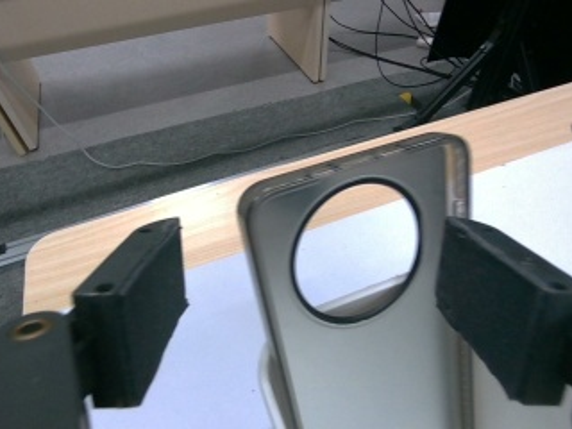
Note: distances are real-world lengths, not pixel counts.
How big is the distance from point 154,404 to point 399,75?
5.955 feet

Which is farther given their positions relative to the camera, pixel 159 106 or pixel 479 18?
pixel 159 106

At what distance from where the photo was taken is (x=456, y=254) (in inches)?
3.66

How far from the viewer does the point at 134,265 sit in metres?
0.073

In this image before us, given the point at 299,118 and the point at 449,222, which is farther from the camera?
the point at 299,118

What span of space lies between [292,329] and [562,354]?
8.1cm

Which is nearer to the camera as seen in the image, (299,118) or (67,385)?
(67,385)

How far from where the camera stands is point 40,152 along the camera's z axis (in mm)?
1431

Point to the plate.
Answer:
(367, 288)

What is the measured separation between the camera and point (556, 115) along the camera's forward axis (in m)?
0.425

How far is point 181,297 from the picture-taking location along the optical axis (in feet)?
0.303

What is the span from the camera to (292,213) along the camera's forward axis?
4.61 inches

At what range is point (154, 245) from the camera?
0.081 metres

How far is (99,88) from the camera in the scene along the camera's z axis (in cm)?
174.0

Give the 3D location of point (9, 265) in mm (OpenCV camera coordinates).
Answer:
(-795, 147, 1090)

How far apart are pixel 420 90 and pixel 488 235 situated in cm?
176.5

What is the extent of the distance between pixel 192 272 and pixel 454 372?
0.579 ft

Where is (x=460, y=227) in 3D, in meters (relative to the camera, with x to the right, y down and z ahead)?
(0.041, 0.003, 0.092)
